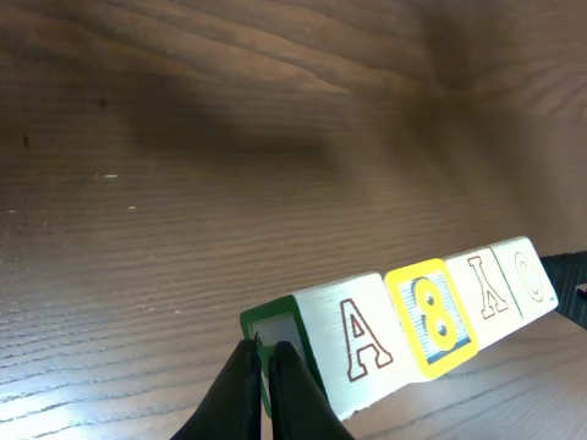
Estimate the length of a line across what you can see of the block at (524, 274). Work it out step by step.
Real size ≈ 2.9 cm
Endpoints: (509, 239), (542, 315)
Size in the image = √((542 - 509)² + (315 - 239)²) = 83 px
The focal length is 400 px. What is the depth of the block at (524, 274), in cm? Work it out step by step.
Depth = focal length × real size / size in the image = 400 × 2.9 / 83 = 14.0 cm
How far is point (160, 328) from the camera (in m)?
0.20
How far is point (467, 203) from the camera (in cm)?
34.3
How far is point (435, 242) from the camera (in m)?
0.32
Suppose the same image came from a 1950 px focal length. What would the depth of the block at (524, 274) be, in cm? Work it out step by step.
Depth = focal length × real size / size in the image = 1950 × 2.9 / 83 = 68.1 cm
